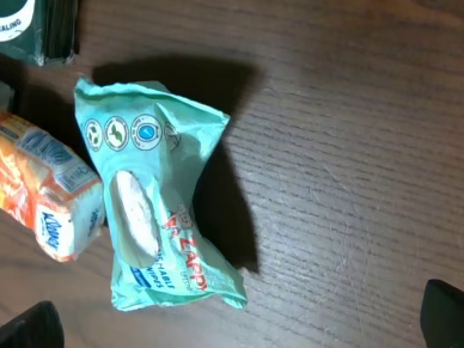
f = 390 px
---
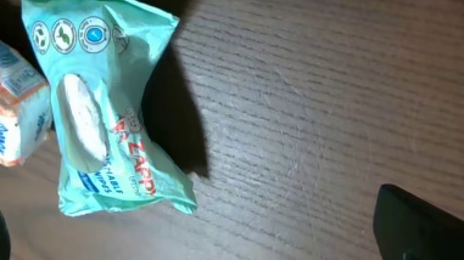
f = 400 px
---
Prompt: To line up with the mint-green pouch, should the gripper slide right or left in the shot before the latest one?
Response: left

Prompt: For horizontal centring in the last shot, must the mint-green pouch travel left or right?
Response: right

